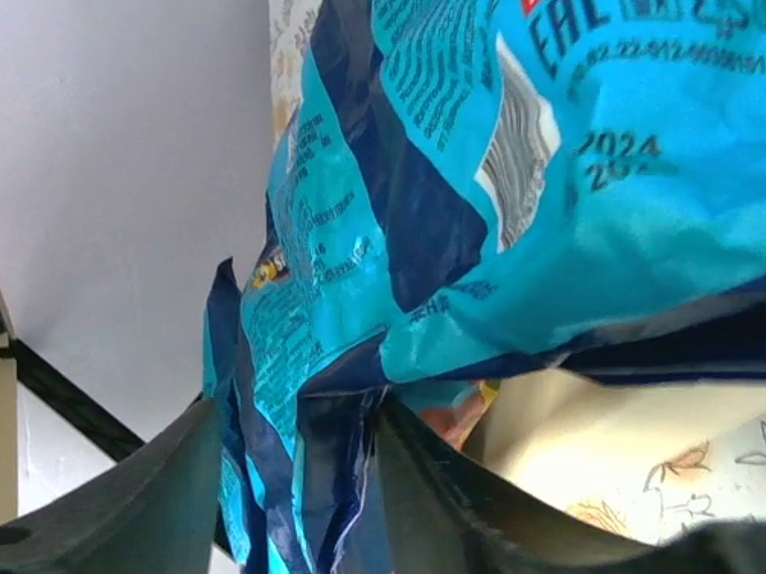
Straight-line range from the fingertips to the blue bag located at (606, 171): 89 millimeters.
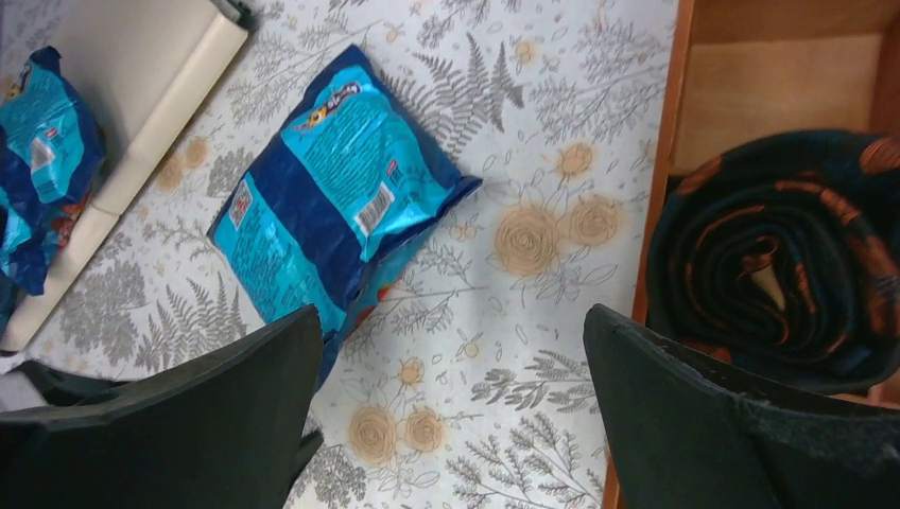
Straight-line range from the fingertips to the blue bag located at (351, 185): 174 millimeters.
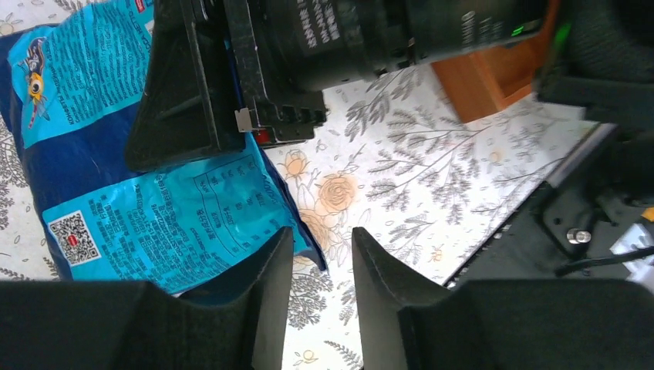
Straight-line range from the fingertips to the blue bag located at (162, 227): 95 millimeters.
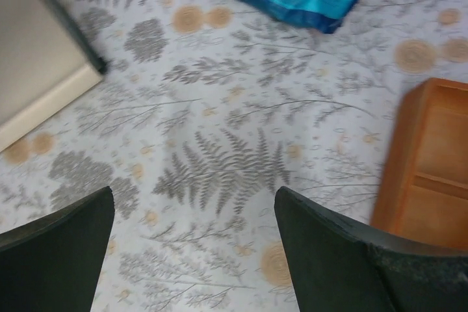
Straight-line range from the fingertips to the blue bag located at (319, 14): 263 millimeters.
